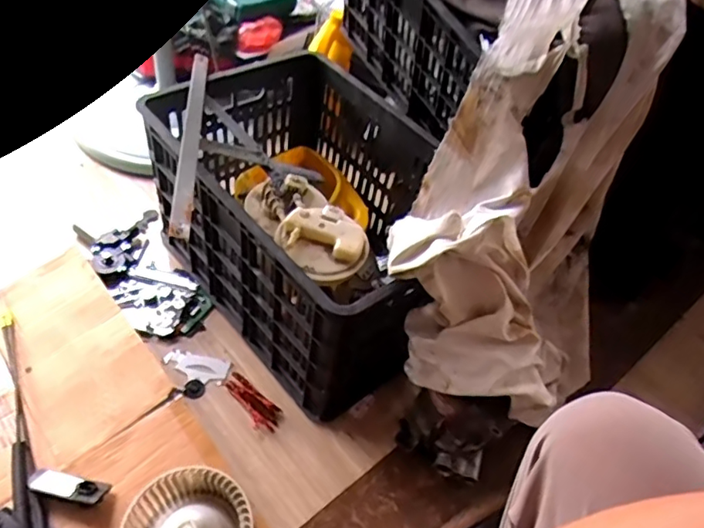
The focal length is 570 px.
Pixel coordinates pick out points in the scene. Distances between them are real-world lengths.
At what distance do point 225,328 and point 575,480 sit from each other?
664 millimetres

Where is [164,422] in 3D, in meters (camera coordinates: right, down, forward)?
(-0.256, 0.216, 0.775)

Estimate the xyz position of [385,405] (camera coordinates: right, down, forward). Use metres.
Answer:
(0.052, 0.218, 0.876)

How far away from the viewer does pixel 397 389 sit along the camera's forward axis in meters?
0.881

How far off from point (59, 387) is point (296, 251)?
0.405 metres

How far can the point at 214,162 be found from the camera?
757mm

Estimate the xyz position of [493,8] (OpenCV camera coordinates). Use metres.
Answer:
(0.205, -0.371, 0.826)

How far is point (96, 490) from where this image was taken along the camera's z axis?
27.56 inches

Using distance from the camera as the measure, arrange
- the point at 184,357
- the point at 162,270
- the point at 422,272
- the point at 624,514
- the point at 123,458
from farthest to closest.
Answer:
the point at 162,270, the point at 184,357, the point at 123,458, the point at 422,272, the point at 624,514

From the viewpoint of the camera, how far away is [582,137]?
814 mm

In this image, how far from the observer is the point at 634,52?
77.7 cm

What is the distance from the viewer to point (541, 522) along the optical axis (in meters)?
0.377

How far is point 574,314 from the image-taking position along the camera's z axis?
1033mm

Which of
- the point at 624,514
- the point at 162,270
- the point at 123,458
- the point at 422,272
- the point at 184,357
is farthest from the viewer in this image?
the point at 162,270

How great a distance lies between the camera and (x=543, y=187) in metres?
0.853

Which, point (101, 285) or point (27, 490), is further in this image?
point (101, 285)

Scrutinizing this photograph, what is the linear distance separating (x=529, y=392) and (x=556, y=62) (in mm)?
434

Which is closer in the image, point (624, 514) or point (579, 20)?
point (624, 514)

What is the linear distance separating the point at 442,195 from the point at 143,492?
54.5cm

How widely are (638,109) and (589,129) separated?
7.3 cm

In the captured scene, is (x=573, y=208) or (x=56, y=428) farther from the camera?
(x=573, y=208)

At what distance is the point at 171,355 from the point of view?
89.0 cm

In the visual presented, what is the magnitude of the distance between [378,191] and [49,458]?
64.9cm
